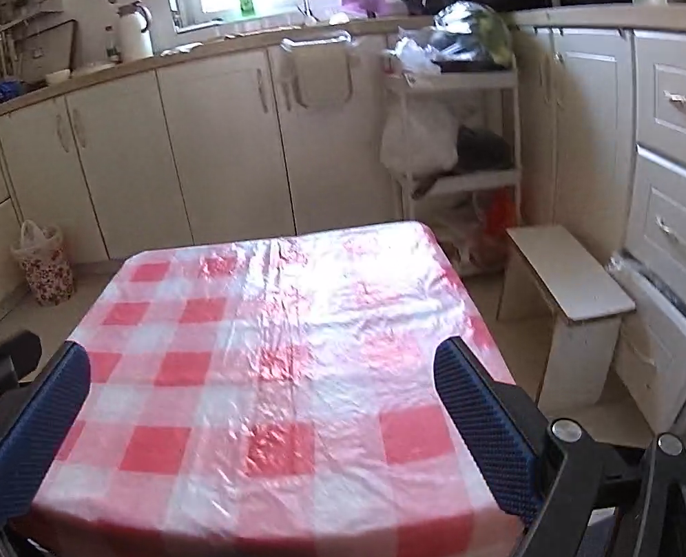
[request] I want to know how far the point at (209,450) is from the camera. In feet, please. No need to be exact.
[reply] 1ft
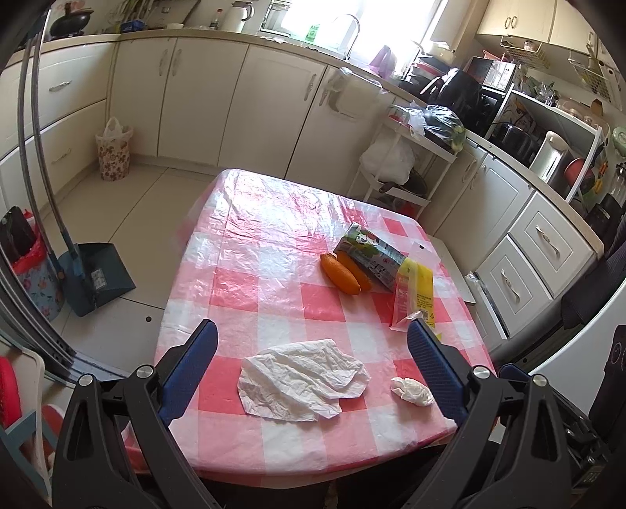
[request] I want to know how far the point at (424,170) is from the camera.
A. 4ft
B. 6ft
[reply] A. 4ft
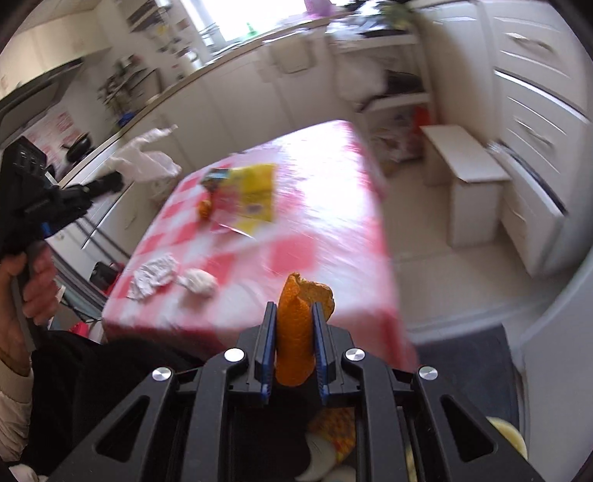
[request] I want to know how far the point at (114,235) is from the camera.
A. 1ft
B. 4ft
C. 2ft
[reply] B. 4ft
